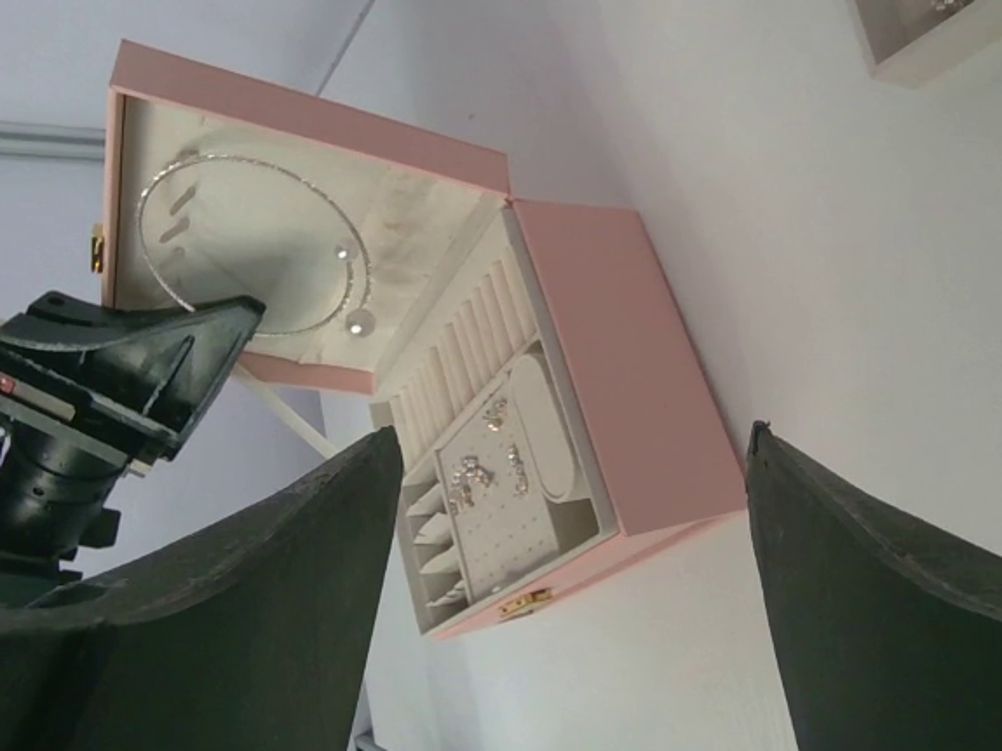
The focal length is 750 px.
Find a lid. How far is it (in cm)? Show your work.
Location: (309, 201)
Edges: (107, 176), (447, 279)
Size in the image = √((447 − 107)² + (279 − 176)²) = 355 px
True size ≈ 17.3 cm
Distance from the camera = focal length × true size / size in the image = 750 × 17.3 / 355 = 36.5 cm
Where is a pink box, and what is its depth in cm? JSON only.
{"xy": [525, 366], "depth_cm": 35.2}
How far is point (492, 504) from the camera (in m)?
0.406
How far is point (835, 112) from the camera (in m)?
0.304
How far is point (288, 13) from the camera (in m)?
0.698
